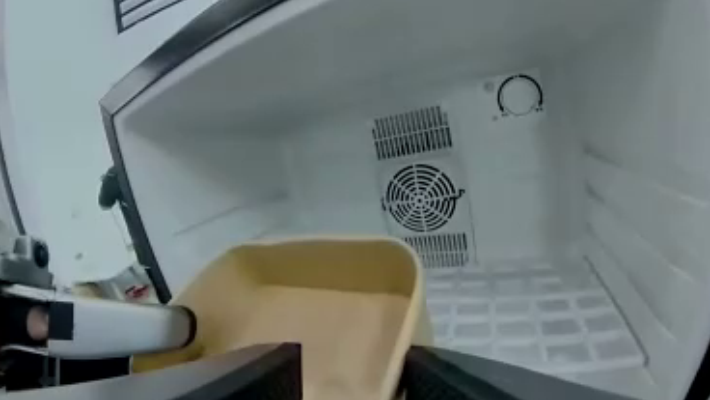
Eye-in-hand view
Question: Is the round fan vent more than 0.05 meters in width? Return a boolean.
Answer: true

